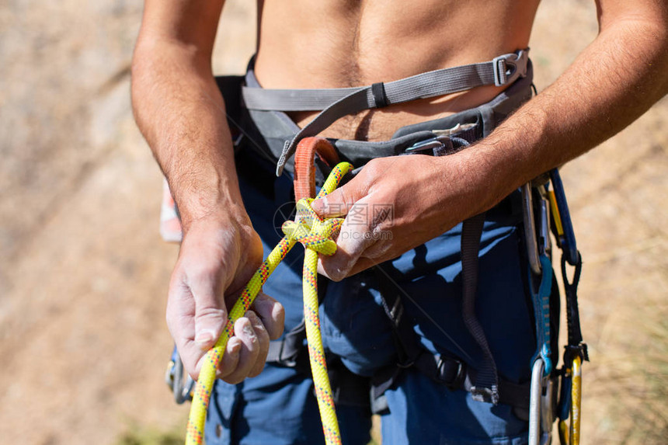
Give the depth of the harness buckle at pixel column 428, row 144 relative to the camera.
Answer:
0.84 metres.
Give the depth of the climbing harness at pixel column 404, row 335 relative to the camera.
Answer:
0.91 metres.
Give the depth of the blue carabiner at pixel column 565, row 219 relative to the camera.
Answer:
0.93 metres.
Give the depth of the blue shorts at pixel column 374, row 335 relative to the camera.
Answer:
0.92 metres.
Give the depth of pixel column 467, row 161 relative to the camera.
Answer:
0.79 metres.
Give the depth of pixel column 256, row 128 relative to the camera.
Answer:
0.95 metres.
